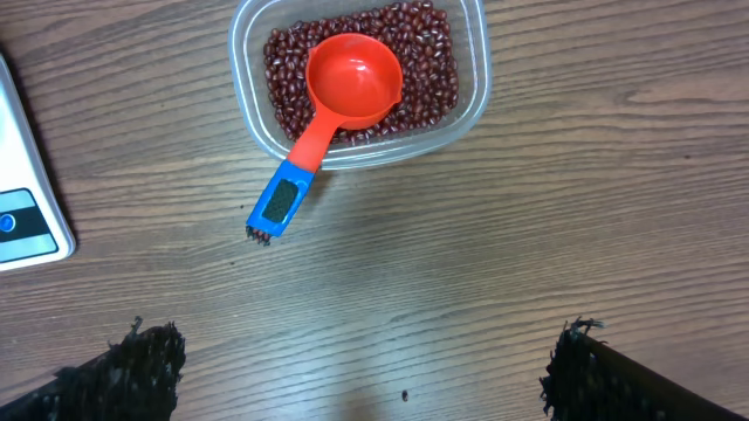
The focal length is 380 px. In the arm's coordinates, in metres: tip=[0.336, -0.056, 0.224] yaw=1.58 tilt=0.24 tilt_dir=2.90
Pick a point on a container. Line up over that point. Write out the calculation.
Container: at (389, 146)
Going straight down, the gripper lands at: (355, 197)
Gap right in the picture ≈ 0.020 m
Gap up in the picture ≈ 0.045 m
Picture right, in the arm's axes = (cos(yaw), sin(yaw)) = (cos(1.58), sin(1.58)) = (-0.009, 1.000)
Picture up, in the arm's axes = (-sin(yaw), cos(yaw)) = (-1.000, -0.009)
Move = gap right × picture right + gap up × picture up = 0.020 × (-0.009, 1.000) + 0.045 × (-1.000, -0.009) = (-0.045, 0.020) m
New position = tip + move = (0.336, -0.056) + (-0.045, 0.020) = (0.291, -0.036) m
Length of the move = √((-0.045)² + 0.020²) = 0.049 m
Lined up already (within 0.02 m)? 0.049 ≥ 0.02, so no
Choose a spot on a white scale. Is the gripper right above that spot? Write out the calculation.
White scale: at (38, 241)
Going straight down, the gripper lands at: (355, 197)
Gap right in the picture ≈ -0.255 m
Gap up in the picture ≈ -0.033 m
Picture right, in the arm's axes = (cos(yaw), sin(yaw)) = (cos(1.58), sin(1.58)) = (-0.009, 1.000)
Picture up, in the arm's axes = (-sin(yaw), cos(yaw)) = (-1.000, -0.009)
Move = gap right × picture right + gap up × picture up = -0.255 × (-0.009, 1.000) + (-0.033) × (-1.000, -0.009) = (0.035, -0.255) m
New position = tip + move = (0.336, -0.056) + (0.035, -0.255) = (0.371, -0.311) m
Length of the move = √(0.035² + (-0.255)²) = 0.257 m
Lined up (within 0.02 m)? 0.257 ≥ 0.02, so no
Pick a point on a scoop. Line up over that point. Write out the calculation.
Scoop: at (355, 74)
Going straight down, the gripper lands at: (355, 197)
Gap right in the picture ≈ -0.001 m
Gap up in the picture ≈ 0.094 m
Picture right, in the arm's axes = (cos(yaw), sin(yaw)) = (cos(1.58), sin(1.58)) = (-0.009, 1.000)
Picture up, in the arm's axes = (-sin(yaw), cos(yaw)) = (-1.000, -0.009)
Move = gap right × picture right + gap up × picture up = -0.001 × (-0.009, 1.000) + 0.094 × (-1.000, -0.009) = (-0.094, -0.002) m
New position = tip + move = (0.336, -0.056) + (-0.094, -0.002) = (0.242, -0.058) m
Length of the move = √((-0.094)² + (-0.002)²) = 0.094 m
Lined up already (within 0.02 m)? 0.094 ≥ 0.02, so no
